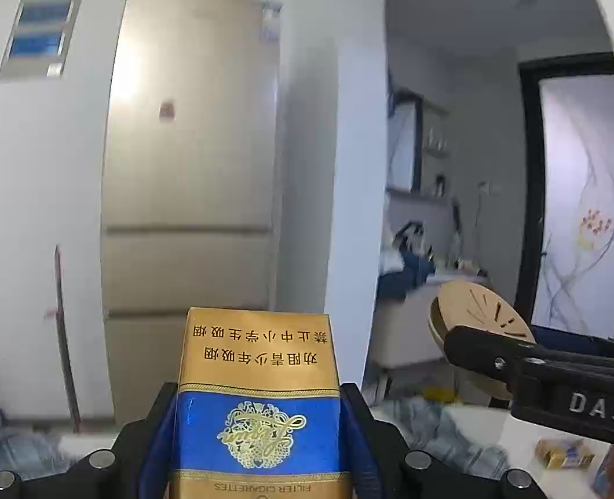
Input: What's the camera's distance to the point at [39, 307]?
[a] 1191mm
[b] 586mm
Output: [a] 1191mm
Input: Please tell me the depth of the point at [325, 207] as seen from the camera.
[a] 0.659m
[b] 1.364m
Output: [b] 1.364m
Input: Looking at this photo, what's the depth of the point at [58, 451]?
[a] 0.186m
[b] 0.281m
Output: [b] 0.281m
